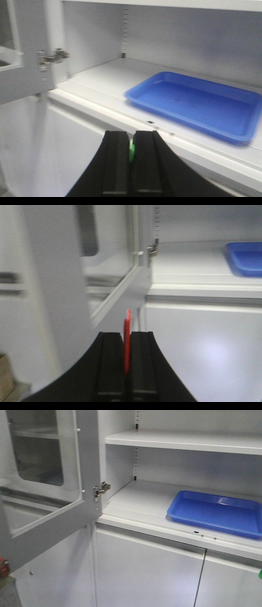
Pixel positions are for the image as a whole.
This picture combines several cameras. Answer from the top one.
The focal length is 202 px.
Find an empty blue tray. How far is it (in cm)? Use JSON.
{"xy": [196, 102], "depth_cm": 58.8}
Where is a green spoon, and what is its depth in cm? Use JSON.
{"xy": [132, 150], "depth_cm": 9.9}
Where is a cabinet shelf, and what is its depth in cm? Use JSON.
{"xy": [98, 77], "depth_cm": 75.7}
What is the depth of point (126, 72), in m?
0.809
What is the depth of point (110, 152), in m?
0.094
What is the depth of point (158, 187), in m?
0.075
